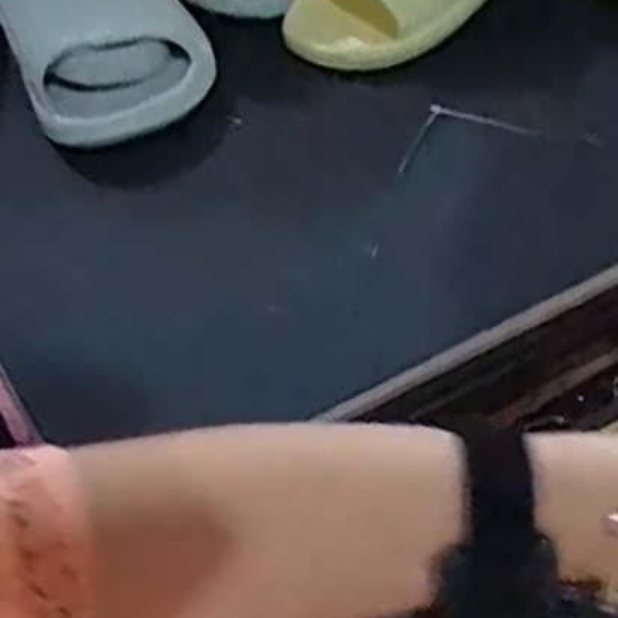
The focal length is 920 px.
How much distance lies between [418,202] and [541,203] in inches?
2.99

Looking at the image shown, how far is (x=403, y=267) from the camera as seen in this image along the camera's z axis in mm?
546

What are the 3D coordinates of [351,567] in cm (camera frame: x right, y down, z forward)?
(1.2, 7.2, 24.8)

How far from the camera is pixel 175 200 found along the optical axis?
1.802 ft

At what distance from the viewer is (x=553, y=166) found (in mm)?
566

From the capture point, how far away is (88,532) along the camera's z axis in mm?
233

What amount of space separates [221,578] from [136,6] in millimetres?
455

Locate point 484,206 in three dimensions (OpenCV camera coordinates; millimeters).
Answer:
(105, -60, 554)

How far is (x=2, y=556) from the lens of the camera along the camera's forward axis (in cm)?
22.5

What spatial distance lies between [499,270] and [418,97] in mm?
126

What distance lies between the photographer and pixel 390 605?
0.259m

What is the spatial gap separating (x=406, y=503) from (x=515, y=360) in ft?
0.813

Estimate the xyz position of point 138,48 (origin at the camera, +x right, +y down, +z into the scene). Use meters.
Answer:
(-0.100, -0.153, 0.601)

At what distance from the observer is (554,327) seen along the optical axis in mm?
481

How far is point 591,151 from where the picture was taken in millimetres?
572

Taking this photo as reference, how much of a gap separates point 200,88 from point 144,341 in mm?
163

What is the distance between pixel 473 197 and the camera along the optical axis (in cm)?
55.5

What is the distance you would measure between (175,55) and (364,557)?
1.431 feet
